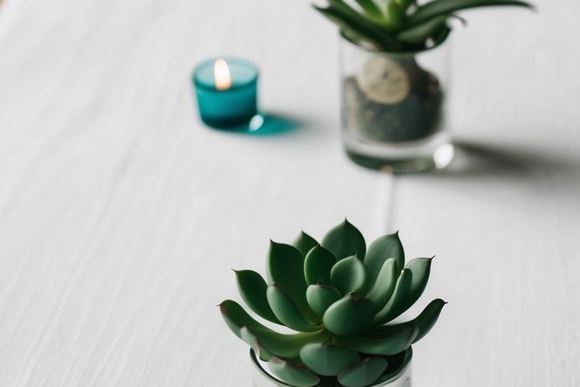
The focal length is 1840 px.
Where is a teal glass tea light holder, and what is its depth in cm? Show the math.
Position in the image: (227, 93)
Edges: (212, 58), (249, 129)
Size in pixels = sqrt((249 - 212)^2 + (129 - 58)^2) = 80 px
Real size: about 5.5 cm
Depth = focal length * real size / size in pixels = 1840 * 5.5 / 80 = 126.5 cm
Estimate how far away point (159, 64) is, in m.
1.373
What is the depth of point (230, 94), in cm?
127.4
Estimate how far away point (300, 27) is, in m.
1.422
